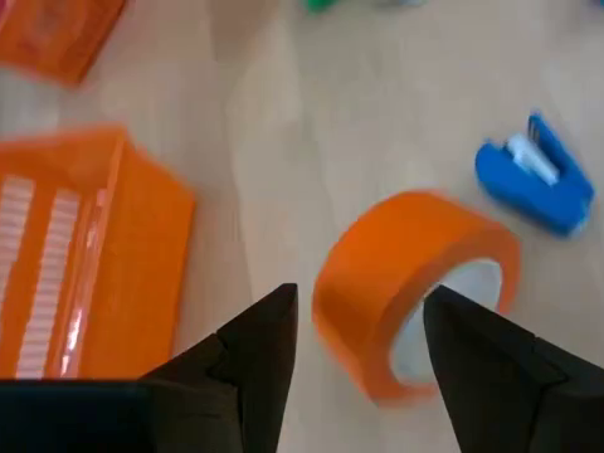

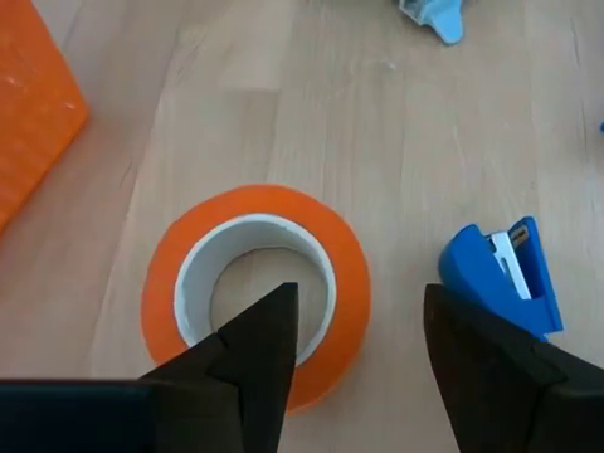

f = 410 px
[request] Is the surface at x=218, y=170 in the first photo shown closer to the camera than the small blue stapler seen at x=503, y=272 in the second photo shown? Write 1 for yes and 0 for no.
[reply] 0
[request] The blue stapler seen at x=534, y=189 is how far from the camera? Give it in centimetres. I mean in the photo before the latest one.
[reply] 12.5 centimetres
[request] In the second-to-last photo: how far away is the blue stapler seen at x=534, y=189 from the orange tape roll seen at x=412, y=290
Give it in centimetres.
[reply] 5.9 centimetres
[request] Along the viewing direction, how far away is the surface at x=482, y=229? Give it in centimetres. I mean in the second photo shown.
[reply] 12.6 centimetres
